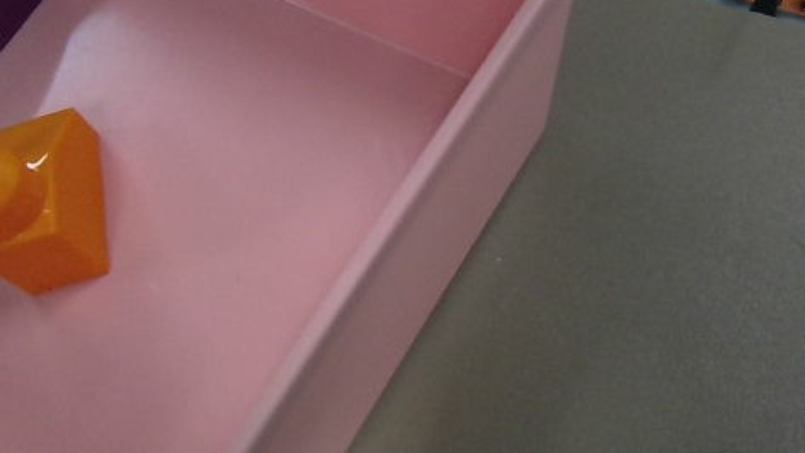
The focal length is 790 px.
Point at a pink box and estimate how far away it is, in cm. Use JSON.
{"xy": [307, 9], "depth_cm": 32.4}
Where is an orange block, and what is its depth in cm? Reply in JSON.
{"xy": [28, 196], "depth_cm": 24.9}
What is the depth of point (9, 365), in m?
0.279
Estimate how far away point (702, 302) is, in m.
0.252
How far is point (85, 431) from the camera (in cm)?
26.4
